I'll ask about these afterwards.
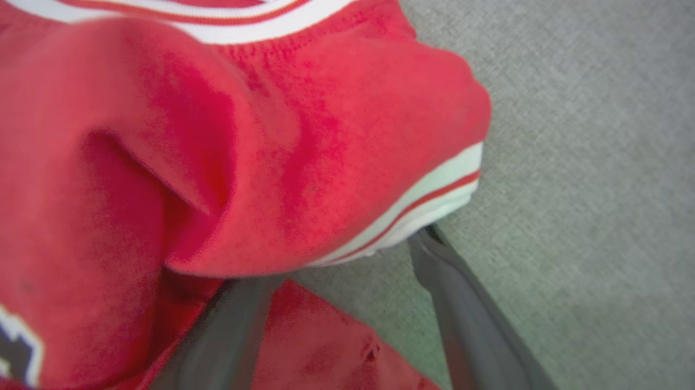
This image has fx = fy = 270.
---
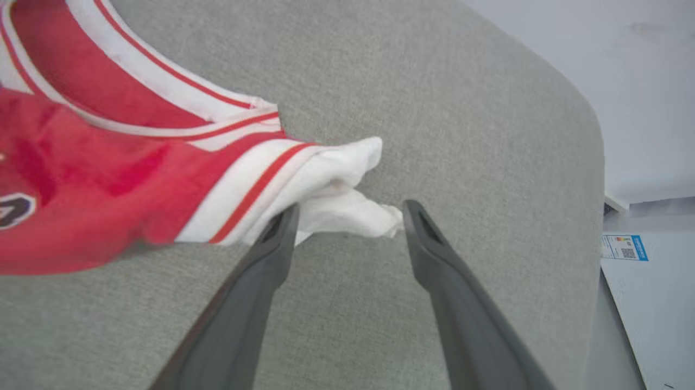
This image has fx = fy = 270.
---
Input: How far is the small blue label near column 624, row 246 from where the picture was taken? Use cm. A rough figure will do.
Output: 75 centimeters
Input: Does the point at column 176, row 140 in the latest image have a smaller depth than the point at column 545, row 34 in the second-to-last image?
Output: nope
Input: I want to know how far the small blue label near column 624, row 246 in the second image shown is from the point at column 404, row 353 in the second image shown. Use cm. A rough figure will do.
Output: 97 centimeters
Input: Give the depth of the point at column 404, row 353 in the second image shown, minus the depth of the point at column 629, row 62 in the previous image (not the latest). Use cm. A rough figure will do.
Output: 7 centimeters
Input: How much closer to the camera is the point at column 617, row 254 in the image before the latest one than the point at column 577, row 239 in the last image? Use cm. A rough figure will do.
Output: 15 centimeters
